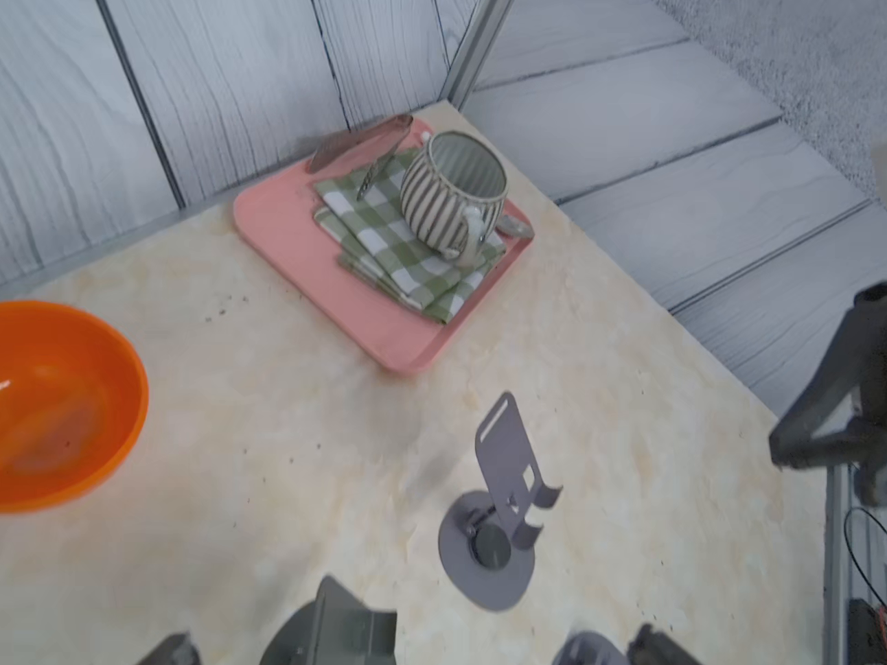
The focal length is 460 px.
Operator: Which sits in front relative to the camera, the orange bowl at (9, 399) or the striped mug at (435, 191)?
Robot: The orange bowl is the nearer one.
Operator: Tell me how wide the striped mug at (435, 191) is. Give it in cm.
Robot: That'd be about 9.2cm.
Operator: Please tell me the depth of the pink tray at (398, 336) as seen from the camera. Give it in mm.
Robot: I'd say 406mm.
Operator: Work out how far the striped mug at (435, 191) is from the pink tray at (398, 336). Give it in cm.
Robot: approx 12.4cm
